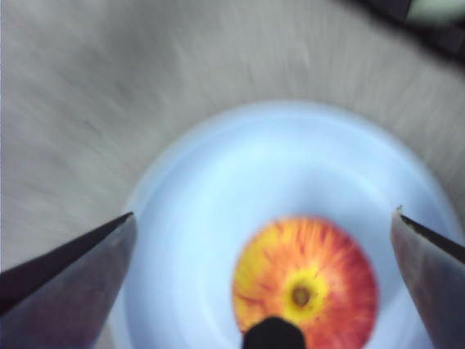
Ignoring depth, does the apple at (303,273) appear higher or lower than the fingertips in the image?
Lower.
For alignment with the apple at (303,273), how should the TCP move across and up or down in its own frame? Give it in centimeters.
Right by 2 centimeters, down by 4 centimeters.
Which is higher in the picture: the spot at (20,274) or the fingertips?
The fingertips.
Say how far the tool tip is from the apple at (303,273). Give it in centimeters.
5 centimeters.
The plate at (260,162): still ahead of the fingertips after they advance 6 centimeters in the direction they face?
Yep.
